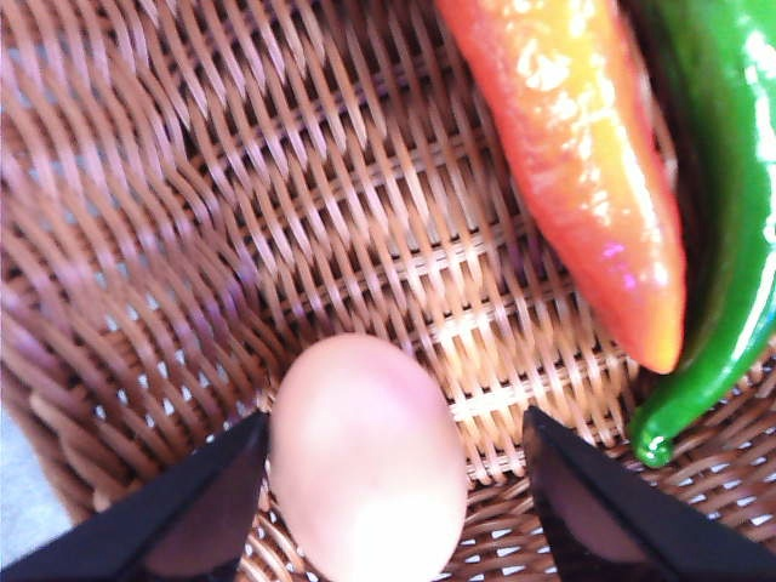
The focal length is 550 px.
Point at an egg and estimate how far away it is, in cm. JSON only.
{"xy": [367, 460], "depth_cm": 11.0}
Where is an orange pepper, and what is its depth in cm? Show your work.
Pixel: (551, 61)
Endpoints: (525, 198), (653, 141)
Span in the image = sqrt((653 - 525)^2 + (198 - 141)^2) = 140 px
Real span: about 2.8 cm
Distance = focal length * real span / span in the image = 550 * 2.8 / 140 = 11.0 cm
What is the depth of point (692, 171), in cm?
12.6
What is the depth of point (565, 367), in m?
0.15
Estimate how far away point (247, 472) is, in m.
0.11
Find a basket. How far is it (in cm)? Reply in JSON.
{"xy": [244, 181], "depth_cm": 13.6}
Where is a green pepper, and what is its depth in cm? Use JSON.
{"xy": [712, 47], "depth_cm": 10.6}
